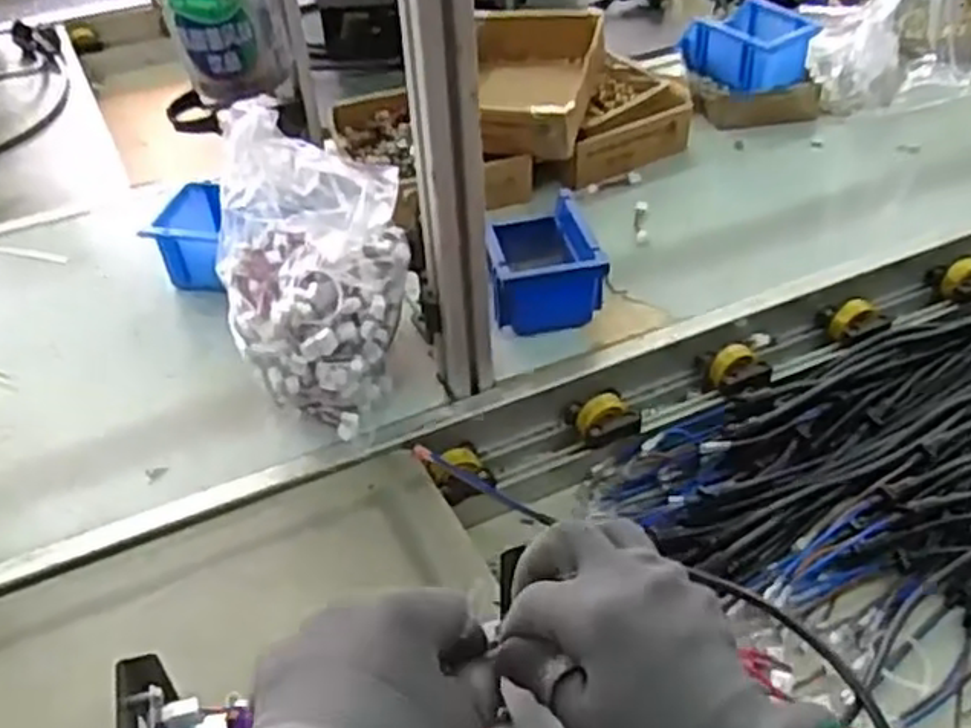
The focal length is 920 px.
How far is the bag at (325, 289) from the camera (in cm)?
76.8
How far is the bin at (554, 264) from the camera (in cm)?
88.3
